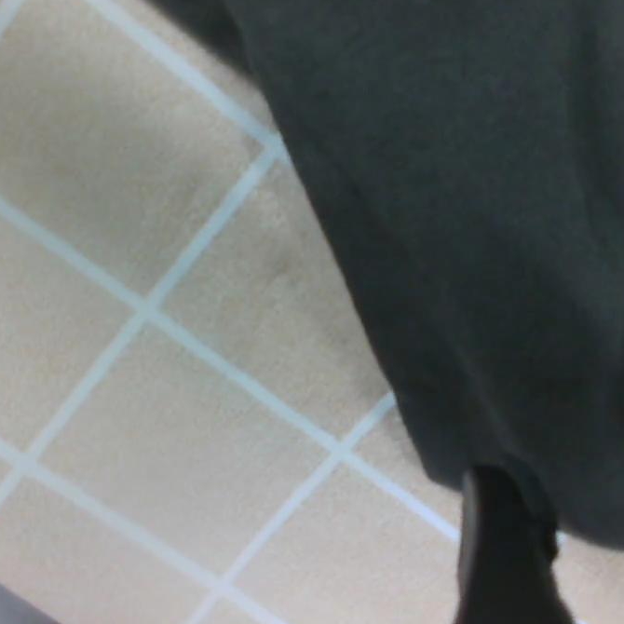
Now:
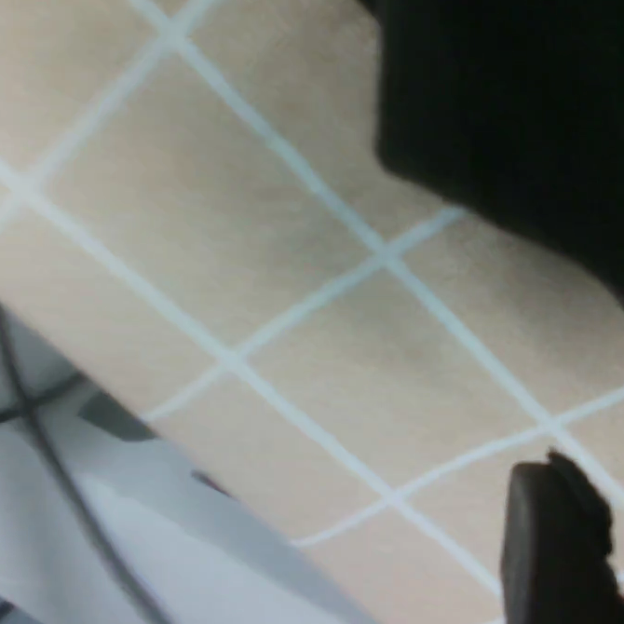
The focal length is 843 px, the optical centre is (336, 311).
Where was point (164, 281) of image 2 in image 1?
[150, 513]
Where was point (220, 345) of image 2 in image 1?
[207, 565]
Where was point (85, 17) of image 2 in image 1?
[69, 299]
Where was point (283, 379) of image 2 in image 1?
[269, 585]
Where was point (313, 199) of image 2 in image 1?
[269, 408]
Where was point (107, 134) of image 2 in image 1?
[92, 390]
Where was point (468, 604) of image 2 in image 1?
out of view
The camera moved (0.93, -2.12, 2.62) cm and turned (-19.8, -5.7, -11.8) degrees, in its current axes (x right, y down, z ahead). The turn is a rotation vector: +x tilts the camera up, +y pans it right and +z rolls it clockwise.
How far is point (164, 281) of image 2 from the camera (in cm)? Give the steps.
Same point in image 1: (150, 513)
Lens distortion: small
Without the rotation = (150, 513) rotated by (19.8, 5.7, 11.8) degrees = (232, 186)
Disparity in y = 186 - 281 = -95 px
Pixels from centre = 186 - 311 = -125 px
Depth = (focal length * move down - pixels from centre * move ahead) / disparity = (843 * (-2.12) - (-125) * 2.62) / (-95) = (-1787.16 - (-327.5)) / (-95) = -1459.66 / (-95) = 15.4 cm
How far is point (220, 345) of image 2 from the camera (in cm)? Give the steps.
Same point in image 1: (207, 565)
Lens distortion: small
Without the rotation = (207, 565) rotated by (19.8, 5.7, 11.8) degrees = (278, 245)
Disparity in y = 245 - 345 = -100 px
Pixels from centre = 245 - 311 = -66 px
Depth = (focal length * move down - pixels from centre * move ahead) / disparity = (843 * (-2.12) - (-66) * 2.62) / (-100) = (-1787.16 - (-172.92)) / (-100) = -1614.24 / (-100) = 16.1 cm
